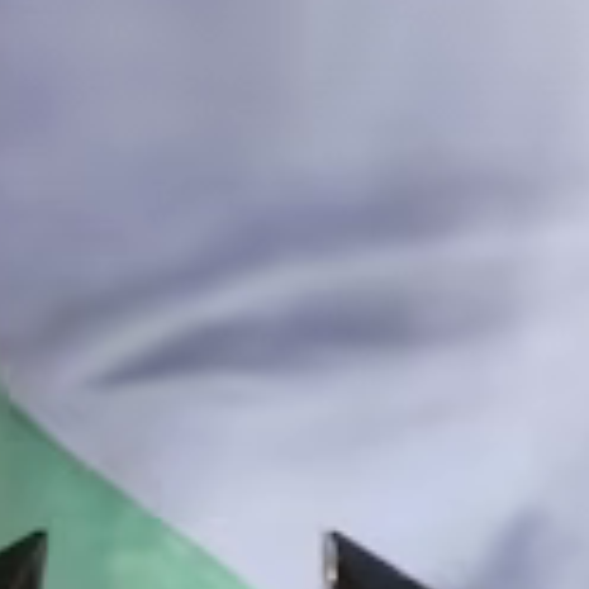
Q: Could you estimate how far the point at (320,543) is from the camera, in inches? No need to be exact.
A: Looking through the camera, the point at (320,543) is about 10in away.
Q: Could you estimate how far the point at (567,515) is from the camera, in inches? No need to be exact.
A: Looking through the camera, the point at (567,515) is about 11in away.
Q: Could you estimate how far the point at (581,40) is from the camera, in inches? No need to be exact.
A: Looking through the camera, the point at (581,40) is about 8in away.
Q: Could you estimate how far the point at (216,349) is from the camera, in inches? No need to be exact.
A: Looking through the camera, the point at (216,349) is about 9in away.
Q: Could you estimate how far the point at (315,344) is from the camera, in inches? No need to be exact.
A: Looking through the camera, the point at (315,344) is about 9in away.
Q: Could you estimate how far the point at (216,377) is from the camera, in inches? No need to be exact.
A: Looking through the camera, the point at (216,377) is about 9in away.
